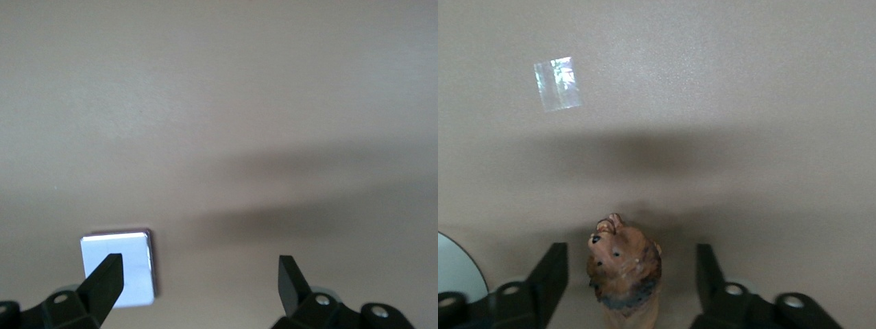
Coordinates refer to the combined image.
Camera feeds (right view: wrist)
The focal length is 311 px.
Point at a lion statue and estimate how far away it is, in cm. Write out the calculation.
Location: (624, 266)
Edges: (587, 270), (661, 270)
Size in pixels = 661 - 587 = 74 px
True size ≈ 3.4 cm
Depth = focal length × true size / size in pixels = 311 × 3.4 / 74 = 14.3 cm
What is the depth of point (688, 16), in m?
0.182
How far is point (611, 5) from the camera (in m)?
0.181
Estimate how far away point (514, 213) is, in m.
0.194
